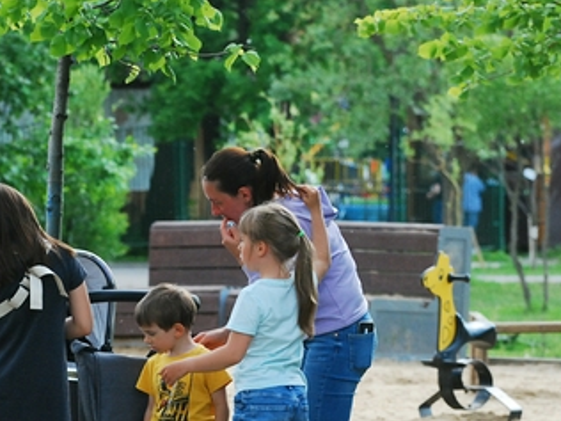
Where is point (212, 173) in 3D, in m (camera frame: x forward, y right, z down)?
(11.70, -0.23, -0.12)

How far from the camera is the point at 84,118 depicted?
6363cm

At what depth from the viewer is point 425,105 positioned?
58819 mm

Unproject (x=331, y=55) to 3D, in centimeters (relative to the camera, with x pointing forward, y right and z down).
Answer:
(6460, 93, -283)

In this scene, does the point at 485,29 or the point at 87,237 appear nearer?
the point at 485,29

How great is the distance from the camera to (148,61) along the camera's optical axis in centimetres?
1584

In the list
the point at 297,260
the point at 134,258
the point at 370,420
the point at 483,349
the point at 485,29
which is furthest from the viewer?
the point at 134,258

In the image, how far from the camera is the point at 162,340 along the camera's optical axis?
1197 cm

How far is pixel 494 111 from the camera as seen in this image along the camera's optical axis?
147 ft

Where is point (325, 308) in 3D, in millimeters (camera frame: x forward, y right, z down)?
(11676, 150, 323)

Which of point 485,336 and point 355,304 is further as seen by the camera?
point 485,336

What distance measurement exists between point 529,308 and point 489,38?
25.3 meters

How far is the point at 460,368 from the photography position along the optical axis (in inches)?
984

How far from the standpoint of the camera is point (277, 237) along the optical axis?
11.0 m

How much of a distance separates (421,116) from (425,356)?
3211 cm

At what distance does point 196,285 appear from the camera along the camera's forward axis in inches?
1347

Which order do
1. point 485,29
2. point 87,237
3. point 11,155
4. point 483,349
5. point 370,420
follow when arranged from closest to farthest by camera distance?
point 485,29, point 370,420, point 483,349, point 11,155, point 87,237

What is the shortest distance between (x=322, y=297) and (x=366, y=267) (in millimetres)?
22755

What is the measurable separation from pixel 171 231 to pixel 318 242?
908 inches

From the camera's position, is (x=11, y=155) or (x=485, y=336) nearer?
(x=485, y=336)

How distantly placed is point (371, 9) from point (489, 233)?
17582 mm

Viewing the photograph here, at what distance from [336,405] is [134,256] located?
209ft

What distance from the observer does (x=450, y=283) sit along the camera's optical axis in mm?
25579
